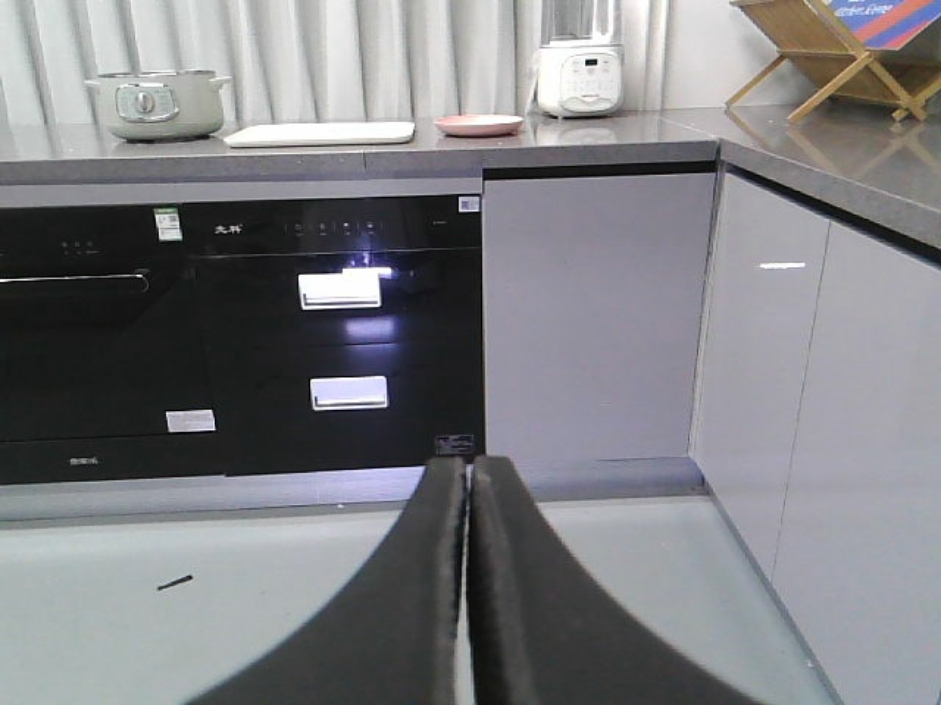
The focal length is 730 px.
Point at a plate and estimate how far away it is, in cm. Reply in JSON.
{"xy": [459, 125], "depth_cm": 151.6}
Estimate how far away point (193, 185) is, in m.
1.399
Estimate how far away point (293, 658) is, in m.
0.065
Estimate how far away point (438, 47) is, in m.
1.900
